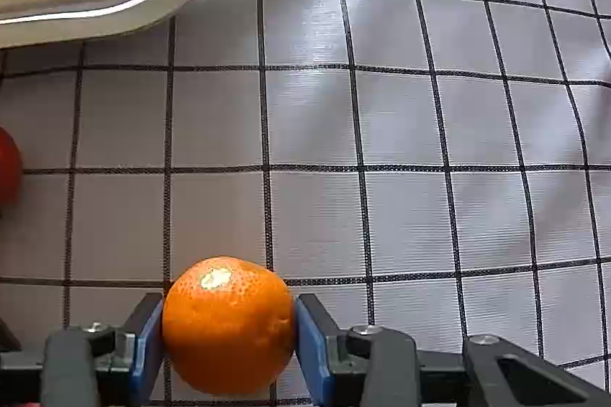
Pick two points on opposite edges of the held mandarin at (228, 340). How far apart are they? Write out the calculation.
Actual size ≈ 3.5 cm
Endpoints: (228, 256), (228, 395)
Size in the image = 395 - 256 = 139 px
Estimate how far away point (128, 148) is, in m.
0.197
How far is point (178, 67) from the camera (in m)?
0.206
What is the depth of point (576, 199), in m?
0.196
